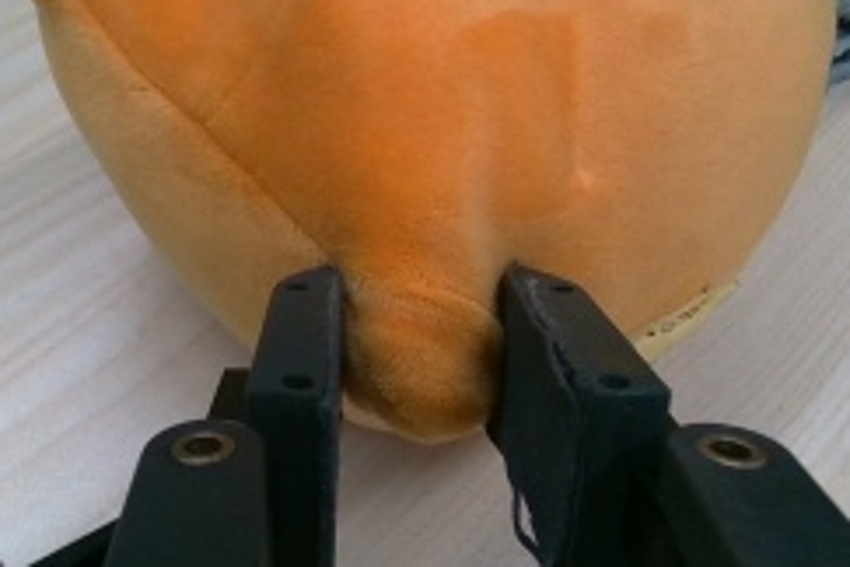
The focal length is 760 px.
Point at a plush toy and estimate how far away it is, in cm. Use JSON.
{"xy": [438, 138], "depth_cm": 9.3}
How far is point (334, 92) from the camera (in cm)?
9.2
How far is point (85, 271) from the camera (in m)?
0.179
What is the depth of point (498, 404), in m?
0.099
